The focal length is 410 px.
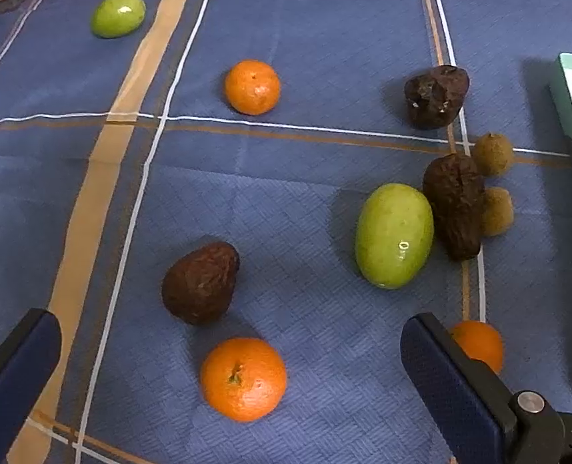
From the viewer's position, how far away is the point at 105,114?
0.879 ft

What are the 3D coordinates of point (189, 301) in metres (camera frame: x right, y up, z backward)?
(-0.044, -0.033, -0.183)

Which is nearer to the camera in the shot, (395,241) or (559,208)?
(395,241)

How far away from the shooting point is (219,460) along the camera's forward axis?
175 mm

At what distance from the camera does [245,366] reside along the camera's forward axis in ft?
0.55

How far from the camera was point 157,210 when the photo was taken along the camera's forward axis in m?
0.23

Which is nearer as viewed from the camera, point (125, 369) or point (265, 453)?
point (265, 453)

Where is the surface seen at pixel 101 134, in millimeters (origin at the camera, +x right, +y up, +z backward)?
(-130, 68, -261)

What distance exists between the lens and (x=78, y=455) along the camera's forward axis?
0.578ft

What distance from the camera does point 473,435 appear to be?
7.4 cm

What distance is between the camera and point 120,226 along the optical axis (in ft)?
0.76

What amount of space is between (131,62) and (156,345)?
0.22 m

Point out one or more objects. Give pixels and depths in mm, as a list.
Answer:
- orange (243, 378): 164 mm
- large green fruit (395, 235): 181 mm
- small green fruit (118, 15): 286 mm
- dark avocado (199, 283): 185 mm

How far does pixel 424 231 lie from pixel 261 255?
0.09 m

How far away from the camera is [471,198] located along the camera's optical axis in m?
0.19

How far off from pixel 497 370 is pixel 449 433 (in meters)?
0.10

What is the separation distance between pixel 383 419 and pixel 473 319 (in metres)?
0.07

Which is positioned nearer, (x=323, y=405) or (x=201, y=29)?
(x=323, y=405)
